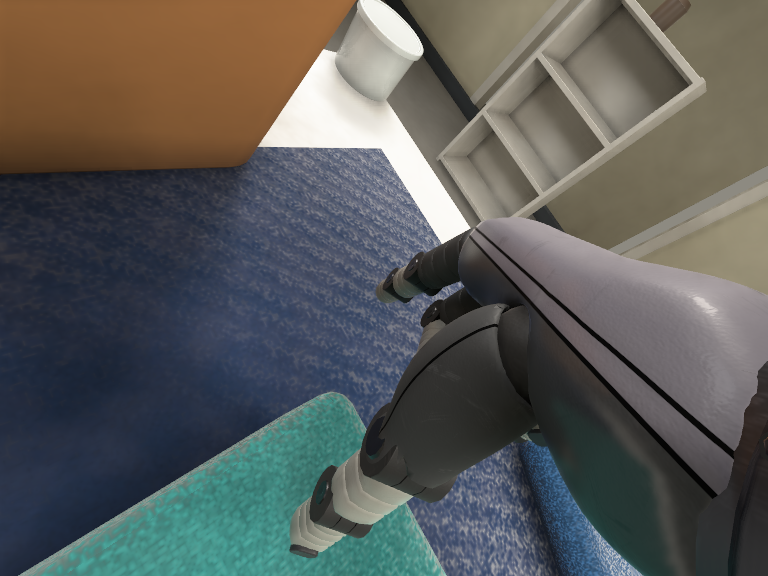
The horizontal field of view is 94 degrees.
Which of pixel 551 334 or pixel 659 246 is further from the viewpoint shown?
pixel 659 246

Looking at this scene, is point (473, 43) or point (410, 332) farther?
point (473, 43)

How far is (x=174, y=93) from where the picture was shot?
0.757 ft

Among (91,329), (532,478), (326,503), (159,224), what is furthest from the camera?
(532,478)

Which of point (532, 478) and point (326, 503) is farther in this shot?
point (532, 478)

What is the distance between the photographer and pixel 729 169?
6.969 feet

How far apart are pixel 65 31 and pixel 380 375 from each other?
0.975ft

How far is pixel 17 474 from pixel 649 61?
2394mm

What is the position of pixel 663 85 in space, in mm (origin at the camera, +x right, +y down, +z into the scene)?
(1320, -957, 1679)

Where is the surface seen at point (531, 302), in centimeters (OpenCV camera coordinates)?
(3.0, 0.3, 7.3)

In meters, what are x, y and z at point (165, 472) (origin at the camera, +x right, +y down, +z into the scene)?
(-0.128, 0.108, 0.208)

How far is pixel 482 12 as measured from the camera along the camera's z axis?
8.558 ft

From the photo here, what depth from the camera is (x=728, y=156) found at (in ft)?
6.930

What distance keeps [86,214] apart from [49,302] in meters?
0.069

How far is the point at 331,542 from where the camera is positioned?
11.8cm

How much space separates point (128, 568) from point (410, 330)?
287 mm

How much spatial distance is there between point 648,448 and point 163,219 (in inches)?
12.55

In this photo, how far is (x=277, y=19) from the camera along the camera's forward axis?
0.218 meters

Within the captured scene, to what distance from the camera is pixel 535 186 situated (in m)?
1.884

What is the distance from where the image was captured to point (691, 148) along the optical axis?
7.241 ft

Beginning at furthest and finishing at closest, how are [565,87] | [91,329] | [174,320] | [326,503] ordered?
[565,87] → [174,320] → [91,329] → [326,503]

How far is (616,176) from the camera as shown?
2495 millimetres

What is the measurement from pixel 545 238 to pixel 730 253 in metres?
2.831
